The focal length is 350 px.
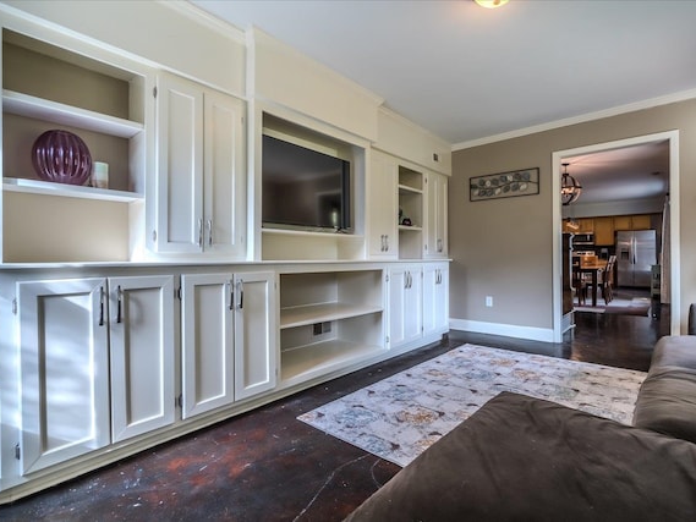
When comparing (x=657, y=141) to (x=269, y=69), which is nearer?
(x=269, y=69)

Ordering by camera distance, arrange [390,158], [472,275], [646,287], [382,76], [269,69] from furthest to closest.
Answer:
[646,287], [472,275], [390,158], [382,76], [269,69]

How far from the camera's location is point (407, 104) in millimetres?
3453

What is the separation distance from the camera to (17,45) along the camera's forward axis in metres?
1.74

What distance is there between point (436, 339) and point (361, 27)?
3155mm

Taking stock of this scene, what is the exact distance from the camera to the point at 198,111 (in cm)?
213

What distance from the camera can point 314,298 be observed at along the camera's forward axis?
3.43 m

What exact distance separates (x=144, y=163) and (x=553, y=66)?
9.86ft

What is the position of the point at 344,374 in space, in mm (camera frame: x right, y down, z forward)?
(-26, 946, 2927)

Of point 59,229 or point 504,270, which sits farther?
point 504,270

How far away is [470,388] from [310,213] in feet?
6.09

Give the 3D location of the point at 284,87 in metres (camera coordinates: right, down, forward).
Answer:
(-0.45, -1.23, 2.50)

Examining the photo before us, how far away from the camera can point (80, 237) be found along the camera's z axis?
1.94 meters

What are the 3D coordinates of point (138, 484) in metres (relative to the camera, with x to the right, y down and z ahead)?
(-0.90, 0.97, 1.54)

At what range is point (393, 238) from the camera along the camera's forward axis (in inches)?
144

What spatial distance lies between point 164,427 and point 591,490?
6.18ft

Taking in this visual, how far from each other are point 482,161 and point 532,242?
47.6 inches

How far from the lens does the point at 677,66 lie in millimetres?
2731

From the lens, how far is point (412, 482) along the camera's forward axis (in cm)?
76

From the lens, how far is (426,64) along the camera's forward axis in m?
2.71

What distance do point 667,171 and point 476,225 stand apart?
4.42 metres

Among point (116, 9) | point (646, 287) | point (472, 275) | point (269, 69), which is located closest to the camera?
point (116, 9)
